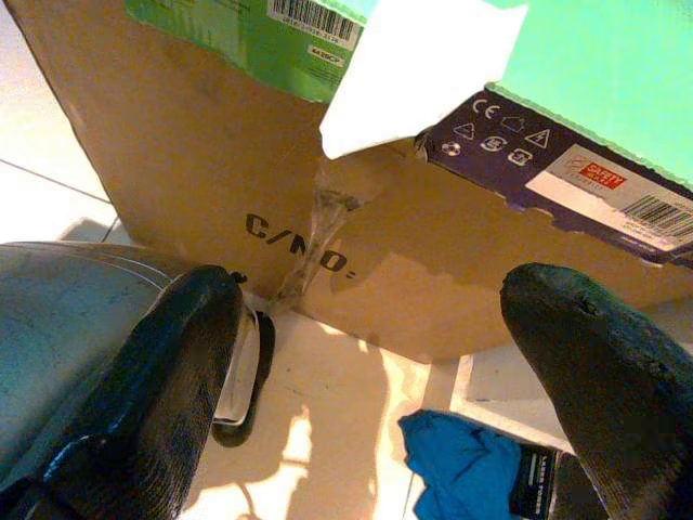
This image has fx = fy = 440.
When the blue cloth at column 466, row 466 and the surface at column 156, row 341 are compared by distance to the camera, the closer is the surface at column 156, row 341.
